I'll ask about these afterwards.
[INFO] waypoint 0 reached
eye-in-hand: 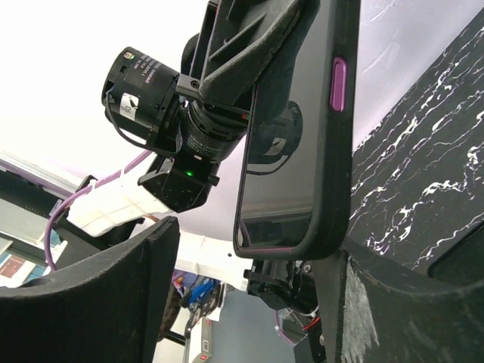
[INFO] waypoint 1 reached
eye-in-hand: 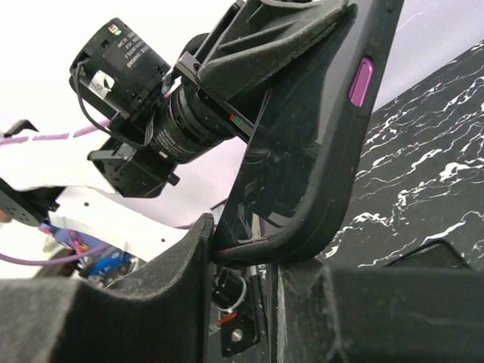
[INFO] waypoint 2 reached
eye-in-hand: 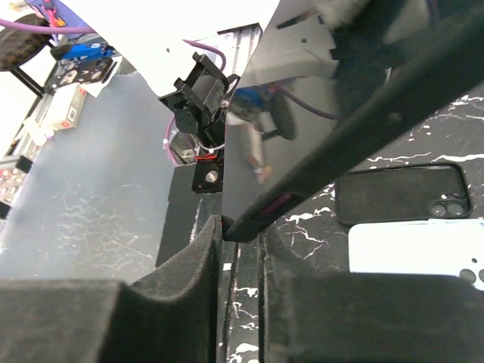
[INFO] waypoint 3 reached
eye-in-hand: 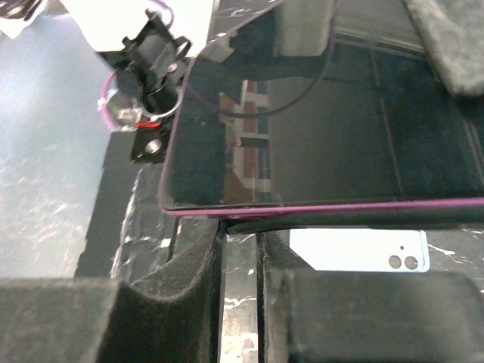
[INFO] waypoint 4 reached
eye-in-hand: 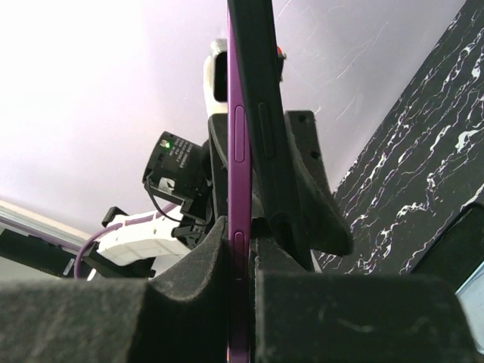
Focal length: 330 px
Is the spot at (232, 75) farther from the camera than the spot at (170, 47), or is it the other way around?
The spot at (170, 47).
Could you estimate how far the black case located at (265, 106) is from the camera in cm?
10.3 centimetres.
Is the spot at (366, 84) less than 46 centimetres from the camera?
No.
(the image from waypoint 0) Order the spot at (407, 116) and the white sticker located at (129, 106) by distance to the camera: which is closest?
The white sticker located at (129, 106).
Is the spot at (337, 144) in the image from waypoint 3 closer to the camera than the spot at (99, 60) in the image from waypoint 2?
Yes.
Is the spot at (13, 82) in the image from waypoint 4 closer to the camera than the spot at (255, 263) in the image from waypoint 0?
No.
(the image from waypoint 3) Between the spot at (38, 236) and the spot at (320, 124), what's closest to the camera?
The spot at (320, 124).
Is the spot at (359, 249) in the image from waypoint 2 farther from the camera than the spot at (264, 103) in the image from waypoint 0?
Yes.
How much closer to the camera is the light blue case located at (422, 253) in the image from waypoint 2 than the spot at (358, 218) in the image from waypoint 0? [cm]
22.6 centimetres.
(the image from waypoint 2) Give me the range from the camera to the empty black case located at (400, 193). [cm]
39.1 centimetres.
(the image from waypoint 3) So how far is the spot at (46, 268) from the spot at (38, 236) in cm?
5.2 centimetres.
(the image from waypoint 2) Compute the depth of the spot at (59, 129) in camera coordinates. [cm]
75.7 centimetres.
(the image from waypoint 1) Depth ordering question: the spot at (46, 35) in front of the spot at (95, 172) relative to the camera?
No.
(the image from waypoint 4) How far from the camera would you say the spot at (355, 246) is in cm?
63.3 centimetres.
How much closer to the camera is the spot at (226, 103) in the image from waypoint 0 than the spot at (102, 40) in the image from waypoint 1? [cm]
4.4 centimetres.
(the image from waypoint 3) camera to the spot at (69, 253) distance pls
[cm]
43.7 centimetres.
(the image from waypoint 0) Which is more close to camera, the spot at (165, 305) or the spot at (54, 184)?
The spot at (165, 305).
